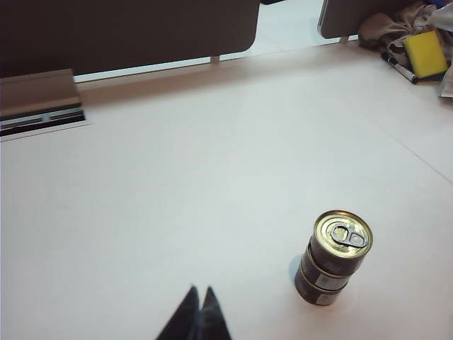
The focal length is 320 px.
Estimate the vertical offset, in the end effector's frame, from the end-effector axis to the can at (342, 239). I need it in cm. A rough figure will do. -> Move 13 cm down.
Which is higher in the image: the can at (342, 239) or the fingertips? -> The can at (342, 239) is higher in the image.
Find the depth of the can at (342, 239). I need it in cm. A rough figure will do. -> Roughly 31 cm from the viewpoint.
